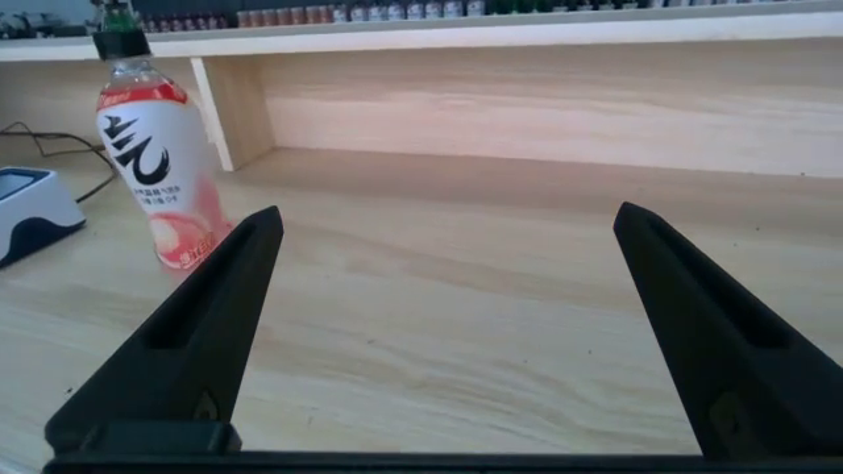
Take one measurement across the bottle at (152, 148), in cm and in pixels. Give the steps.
Actual size ≈ 6.4 cm
Opposite edges: (116, 165), (202, 125)
Size in pixels = √((202 − 116)² + (165 − 125)²) = 95 px
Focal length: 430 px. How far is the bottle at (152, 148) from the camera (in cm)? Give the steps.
Distance from the camera = focal length × actual size / size in pixels = 430 × 6.4 / 95 = 29.0 cm
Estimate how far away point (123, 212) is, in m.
0.49
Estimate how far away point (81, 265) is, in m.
0.40
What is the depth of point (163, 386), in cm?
6.7
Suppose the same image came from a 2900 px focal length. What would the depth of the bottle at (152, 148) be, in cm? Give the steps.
Distance from the camera = focal length × actual size / size in pixels = 2900 × 6.4 / 95 = 195.4 cm
